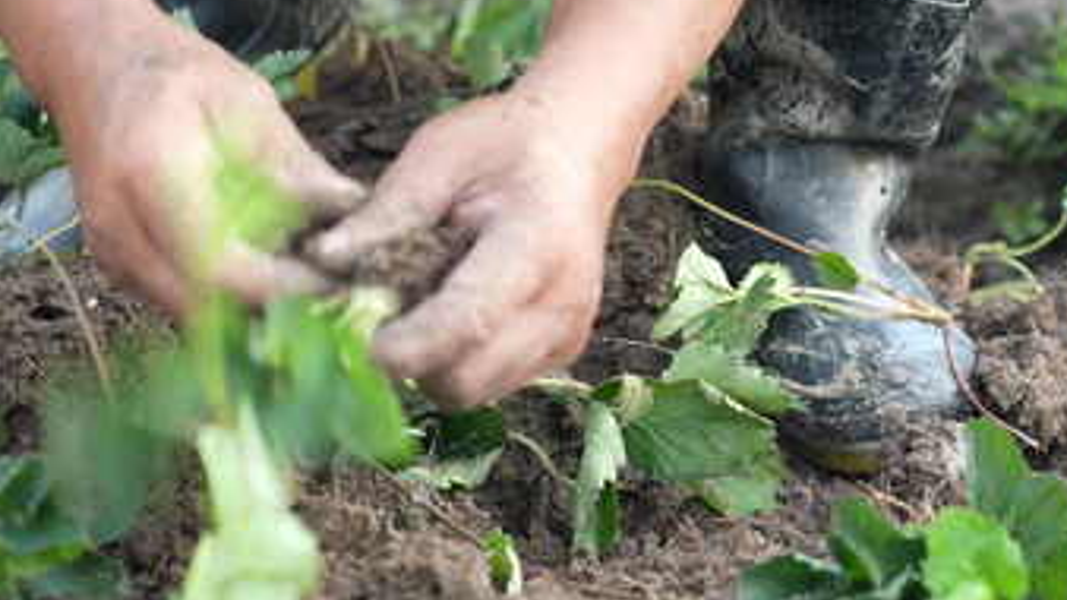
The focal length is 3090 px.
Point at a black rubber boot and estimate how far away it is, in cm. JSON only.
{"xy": [850, 146], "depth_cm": 157.1}
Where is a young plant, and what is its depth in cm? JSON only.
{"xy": [689, 405], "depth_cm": 133.3}
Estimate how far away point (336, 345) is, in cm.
108.2
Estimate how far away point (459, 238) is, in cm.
115.1
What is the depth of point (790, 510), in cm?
144.3
